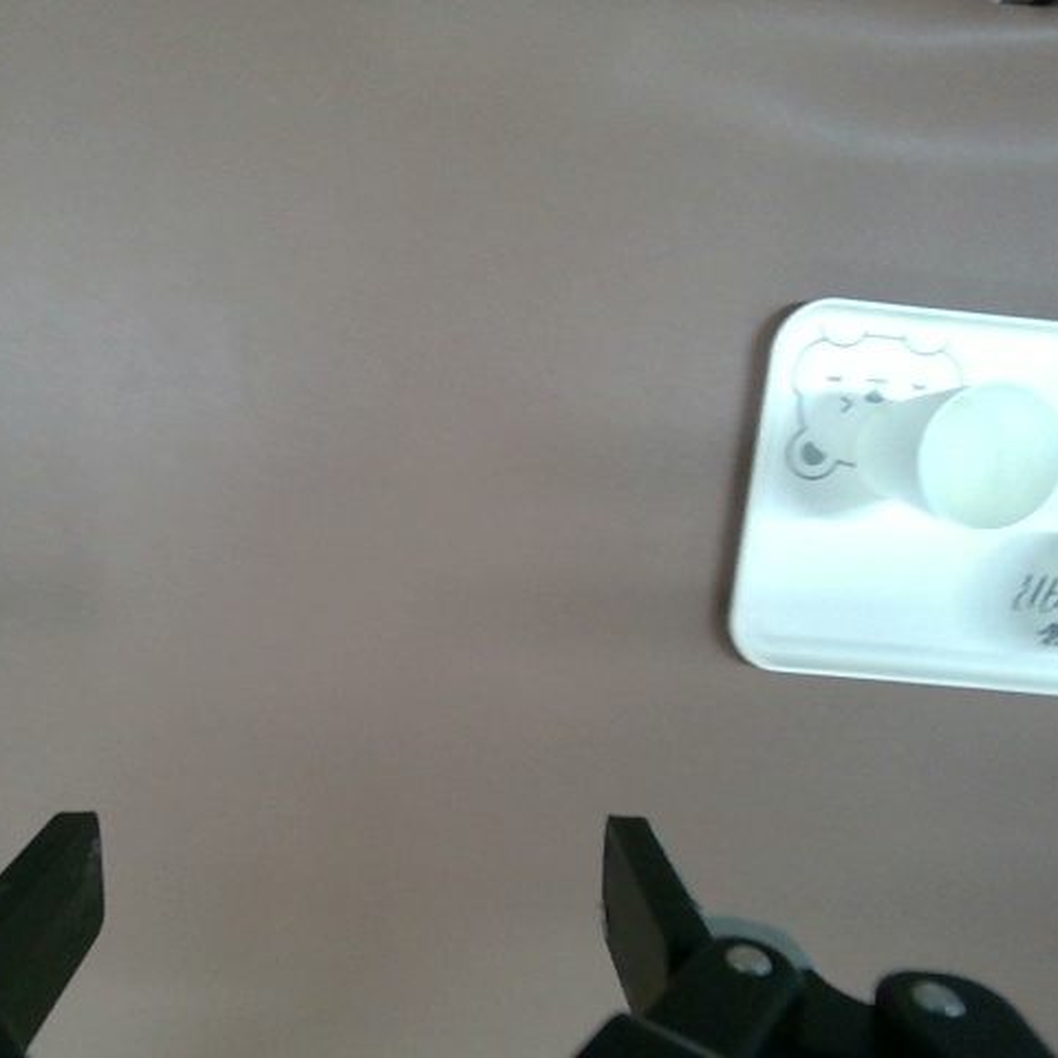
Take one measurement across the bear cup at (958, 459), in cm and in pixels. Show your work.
True size ≈ 6.8 cm
Opposite edges: (958, 389), (958, 525)
Size in pixels = 525 − 389 = 136 px
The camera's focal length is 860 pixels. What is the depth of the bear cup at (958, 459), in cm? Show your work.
Distance from the camera = focal length × true size ÷ size in pixels = 860 × 6.8 ÷ 136 = 43.0 cm
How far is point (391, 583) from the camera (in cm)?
51.6
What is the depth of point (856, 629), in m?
0.52
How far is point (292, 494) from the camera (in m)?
0.51
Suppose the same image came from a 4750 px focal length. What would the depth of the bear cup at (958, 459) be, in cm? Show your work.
Distance from the camera = focal length × true size ÷ size in pixels = 4750 × 6.8 ÷ 136 = 237.5 cm
